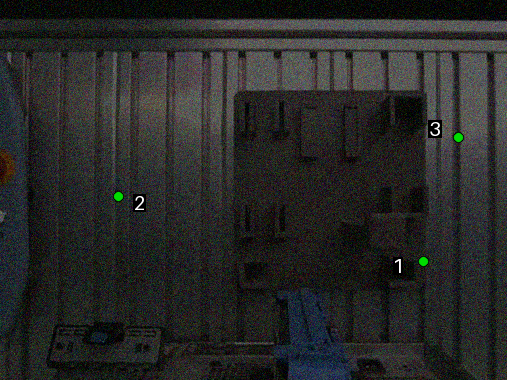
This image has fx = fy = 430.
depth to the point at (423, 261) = 45.5cm.
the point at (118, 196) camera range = 48.7cm.
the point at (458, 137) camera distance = 46.9cm.
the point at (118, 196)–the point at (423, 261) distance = 34.1cm.
